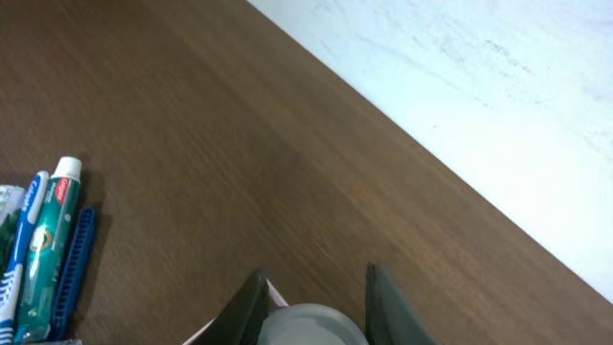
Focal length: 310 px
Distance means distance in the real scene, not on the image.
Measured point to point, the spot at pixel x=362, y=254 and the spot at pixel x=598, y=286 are 0.272m apart.
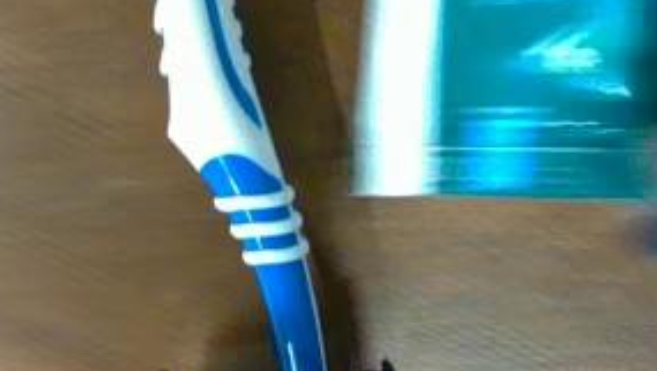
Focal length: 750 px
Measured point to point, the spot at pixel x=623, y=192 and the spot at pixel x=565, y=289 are 0.020m apart.
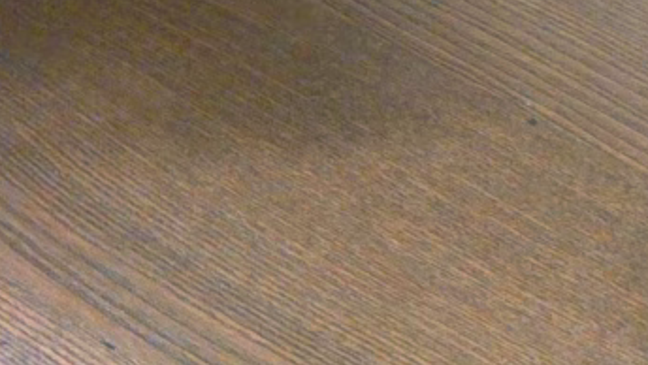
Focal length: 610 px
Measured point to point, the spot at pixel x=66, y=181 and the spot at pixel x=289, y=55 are 0.109m apart.
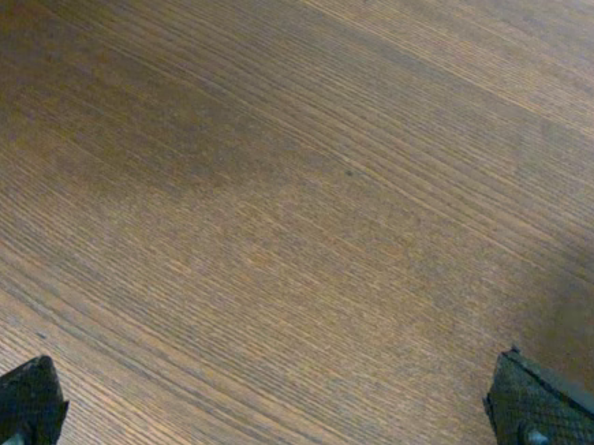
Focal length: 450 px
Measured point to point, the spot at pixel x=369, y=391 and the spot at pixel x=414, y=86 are 0.202m apart.
